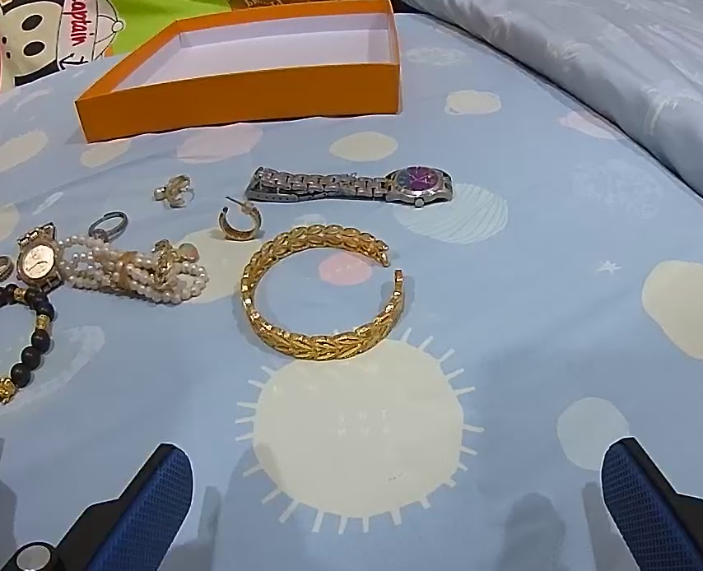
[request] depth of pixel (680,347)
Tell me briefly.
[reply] Approximately 15.3 cm.
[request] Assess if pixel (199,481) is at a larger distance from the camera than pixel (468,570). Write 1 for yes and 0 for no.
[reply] 1
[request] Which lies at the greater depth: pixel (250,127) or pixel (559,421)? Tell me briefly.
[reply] I'd go with pixel (250,127).
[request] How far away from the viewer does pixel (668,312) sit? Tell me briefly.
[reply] Depth: 16.5 cm.
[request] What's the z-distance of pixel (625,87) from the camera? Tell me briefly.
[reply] 25.6 cm.
